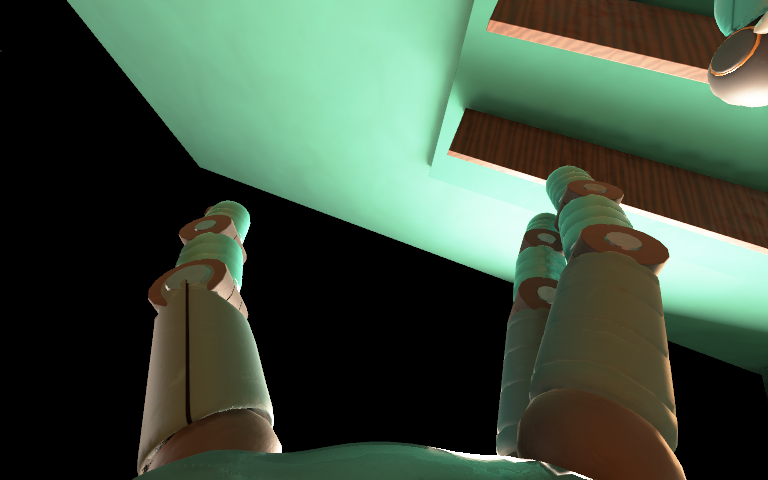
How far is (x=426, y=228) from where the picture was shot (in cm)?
206.9

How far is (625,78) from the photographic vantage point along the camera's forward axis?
0.835 meters

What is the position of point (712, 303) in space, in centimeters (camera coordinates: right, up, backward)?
(186.1, -36.0, -157.4)

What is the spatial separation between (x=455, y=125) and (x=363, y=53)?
0.482 metres

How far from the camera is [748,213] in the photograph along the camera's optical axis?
2.953 ft

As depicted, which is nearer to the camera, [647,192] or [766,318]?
[647,192]

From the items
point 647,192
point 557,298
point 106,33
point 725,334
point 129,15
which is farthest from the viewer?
point 725,334

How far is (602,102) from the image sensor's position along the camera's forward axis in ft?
2.982

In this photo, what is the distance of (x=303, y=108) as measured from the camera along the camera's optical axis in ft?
5.034

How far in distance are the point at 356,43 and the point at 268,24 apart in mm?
419

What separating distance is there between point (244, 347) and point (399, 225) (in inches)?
83.77

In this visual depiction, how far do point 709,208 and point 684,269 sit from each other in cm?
78.3

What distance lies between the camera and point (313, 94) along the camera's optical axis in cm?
142.6

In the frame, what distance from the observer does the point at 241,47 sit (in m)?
1.355

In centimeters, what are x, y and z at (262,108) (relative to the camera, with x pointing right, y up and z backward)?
(-72.7, 78.7, -166.3)

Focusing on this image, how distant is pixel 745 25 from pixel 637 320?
0.347 m

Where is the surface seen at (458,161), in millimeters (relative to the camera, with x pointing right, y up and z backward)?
(360, 379, -1342)

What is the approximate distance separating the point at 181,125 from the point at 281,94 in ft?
4.093

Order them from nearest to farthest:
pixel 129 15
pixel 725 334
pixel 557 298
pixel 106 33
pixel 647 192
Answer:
pixel 557 298 < pixel 647 192 < pixel 129 15 < pixel 106 33 < pixel 725 334

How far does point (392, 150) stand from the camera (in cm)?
154.0

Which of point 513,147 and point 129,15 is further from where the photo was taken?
point 129,15

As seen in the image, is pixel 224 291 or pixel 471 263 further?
pixel 471 263

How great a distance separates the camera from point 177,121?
7.099 feet
